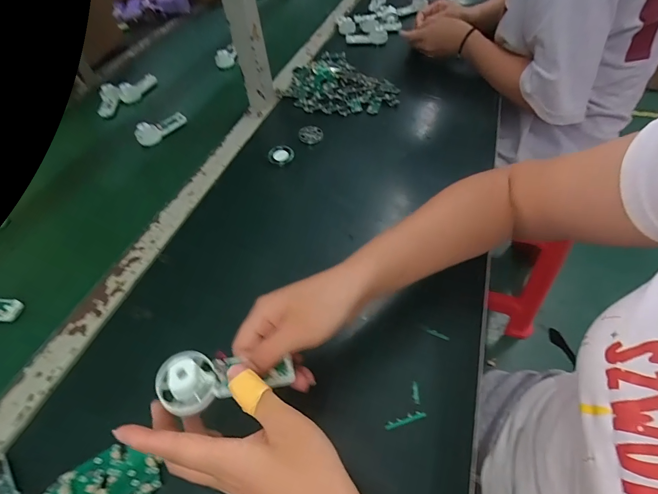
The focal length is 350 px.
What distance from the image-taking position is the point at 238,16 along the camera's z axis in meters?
0.534

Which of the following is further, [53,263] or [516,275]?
[516,275]

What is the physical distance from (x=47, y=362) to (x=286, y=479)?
32.0cm

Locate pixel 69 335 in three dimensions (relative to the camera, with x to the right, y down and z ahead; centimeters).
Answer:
(-28.6, 9.8, 38.4)

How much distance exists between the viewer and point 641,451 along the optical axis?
17.0 centimetres

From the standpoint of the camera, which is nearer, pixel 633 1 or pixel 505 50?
pixel 633 1

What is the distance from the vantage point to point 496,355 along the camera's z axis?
113.0 centimetres

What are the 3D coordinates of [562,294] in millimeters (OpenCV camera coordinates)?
(746, 151, 1113)

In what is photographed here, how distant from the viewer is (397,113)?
0.631 meters

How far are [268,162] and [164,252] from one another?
0.660 feet

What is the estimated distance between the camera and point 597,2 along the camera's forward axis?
47.8 centimetres

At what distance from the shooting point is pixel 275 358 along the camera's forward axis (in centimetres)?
25.2

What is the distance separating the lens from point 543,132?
639mm

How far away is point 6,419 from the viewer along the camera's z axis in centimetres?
33.1

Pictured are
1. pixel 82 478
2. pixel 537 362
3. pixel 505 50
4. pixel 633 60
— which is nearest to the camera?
pixel 82 478

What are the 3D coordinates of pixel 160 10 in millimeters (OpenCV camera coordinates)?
(-472, -664, 976)

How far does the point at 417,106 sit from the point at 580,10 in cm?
25.5

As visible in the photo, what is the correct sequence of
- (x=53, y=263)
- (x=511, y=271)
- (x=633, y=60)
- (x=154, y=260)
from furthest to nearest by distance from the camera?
(x=511, y=271)
(x=53, y=263)
(x=633, y=60)
(x=154, y=260)

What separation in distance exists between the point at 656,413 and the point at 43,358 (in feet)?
1.663

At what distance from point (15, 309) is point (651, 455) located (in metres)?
0.573

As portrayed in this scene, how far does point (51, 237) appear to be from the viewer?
0.714 metres

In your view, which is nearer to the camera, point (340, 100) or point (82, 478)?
point (82, 478)

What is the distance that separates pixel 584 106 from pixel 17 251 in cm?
105.0
